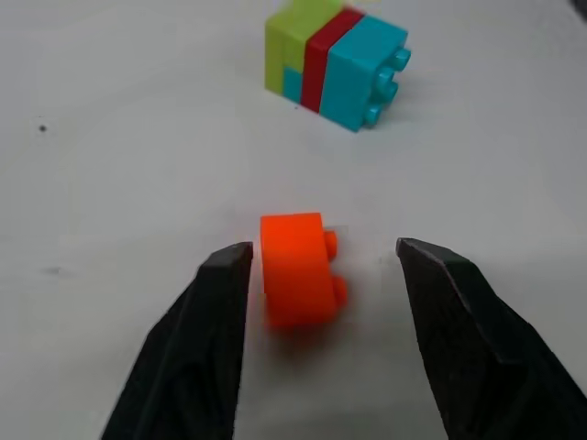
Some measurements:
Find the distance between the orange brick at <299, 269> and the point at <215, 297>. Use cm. Approx. 3.8 cm.
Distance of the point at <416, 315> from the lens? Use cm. Approx. 8.8 cm.
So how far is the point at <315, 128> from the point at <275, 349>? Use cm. Approx. 9.7 cm.
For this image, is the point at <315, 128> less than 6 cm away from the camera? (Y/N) N.
